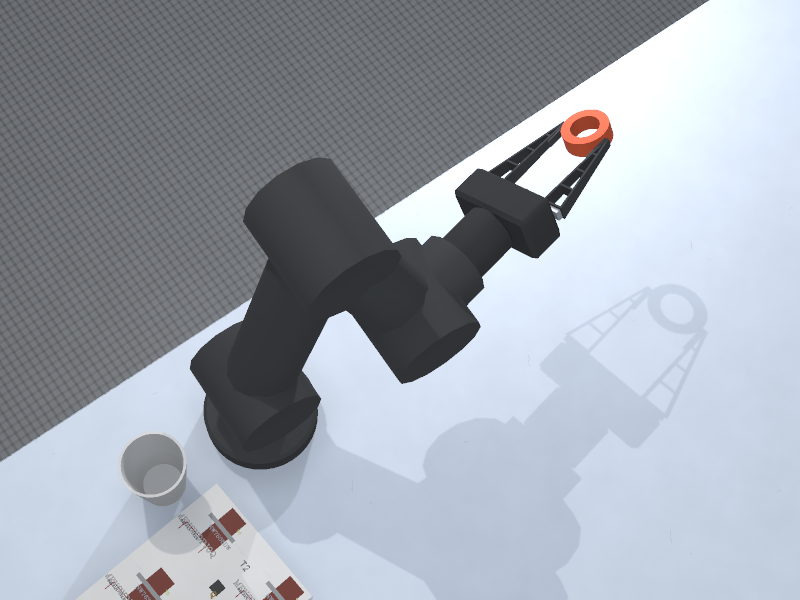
**The roll of tape — how wide is it in reality? Measure in centimeters.**
I'd put it at 5 cm.

